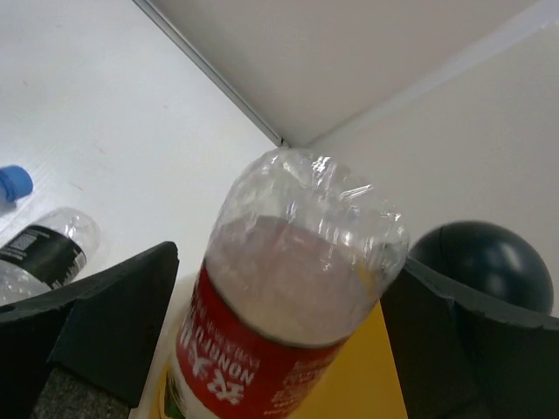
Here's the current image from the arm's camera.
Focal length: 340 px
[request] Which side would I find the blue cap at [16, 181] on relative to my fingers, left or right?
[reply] Left, as far as I can tell.
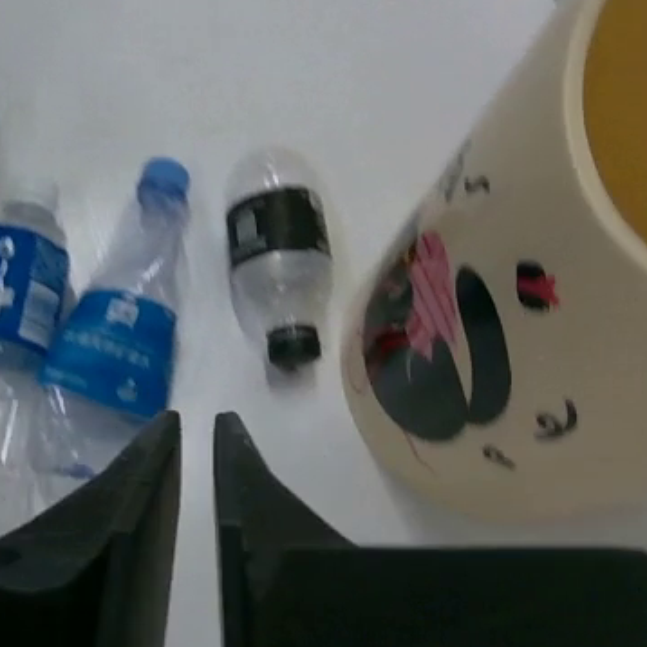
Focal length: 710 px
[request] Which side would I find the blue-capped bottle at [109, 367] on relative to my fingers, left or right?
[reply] Left, as far as I can tell.
